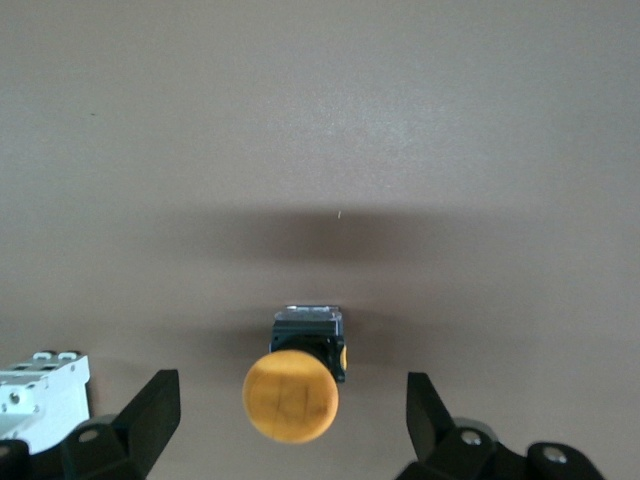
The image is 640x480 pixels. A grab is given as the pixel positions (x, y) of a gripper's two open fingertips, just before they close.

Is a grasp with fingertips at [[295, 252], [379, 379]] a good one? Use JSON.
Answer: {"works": false, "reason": "slips"}

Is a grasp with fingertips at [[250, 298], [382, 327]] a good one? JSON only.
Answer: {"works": false, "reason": "slips"}

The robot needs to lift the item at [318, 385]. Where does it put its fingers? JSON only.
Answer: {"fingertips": [[236, 346], [362, 387]]}

